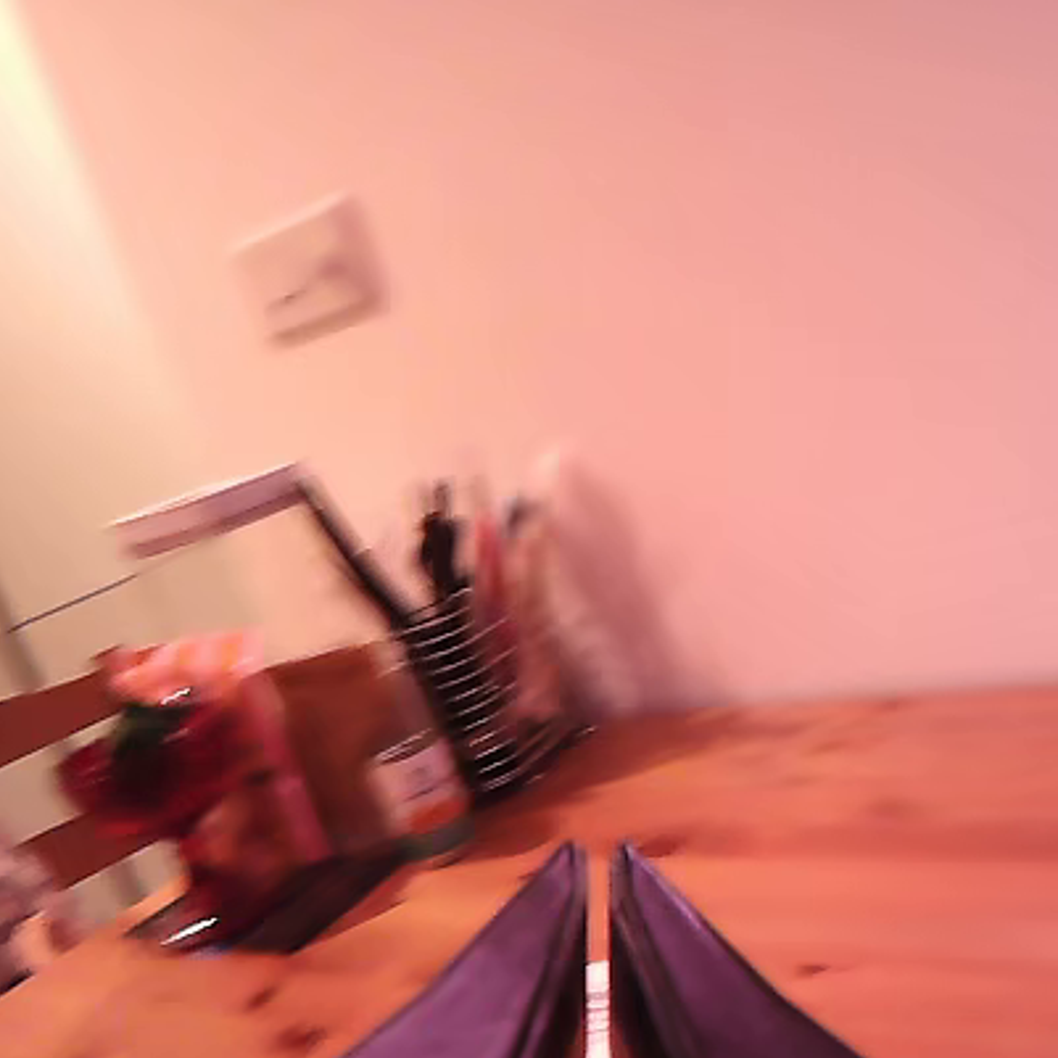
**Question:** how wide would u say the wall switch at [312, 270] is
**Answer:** Somewhere near 10 centimeters.

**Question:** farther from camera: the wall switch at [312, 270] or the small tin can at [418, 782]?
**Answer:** I'd go with the wall switch.

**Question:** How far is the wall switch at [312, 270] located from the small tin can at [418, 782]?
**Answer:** Close to 47 centimeters.

